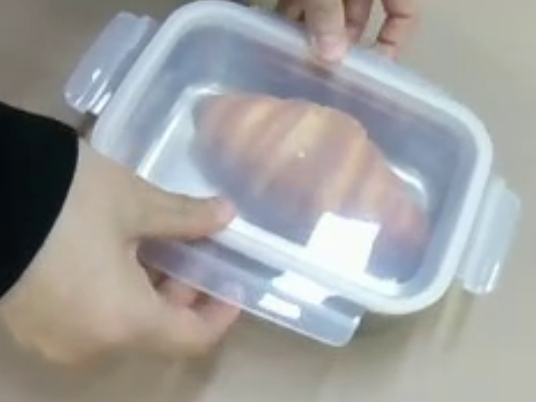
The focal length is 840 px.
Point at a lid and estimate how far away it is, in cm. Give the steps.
Pixel: (350, 165)
Opposite edges: (71, 84), (503, 261)
Apparent span = √((503 - 71)² + (261 - 84)²) = 467 px
True span ≈ 25.2 cm
Depth = focal length × true span / apparent span = 840 × 25.2 / 467 = 45.3 cm
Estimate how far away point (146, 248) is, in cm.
37.5
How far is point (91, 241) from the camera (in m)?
0.32
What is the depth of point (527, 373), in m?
0.46
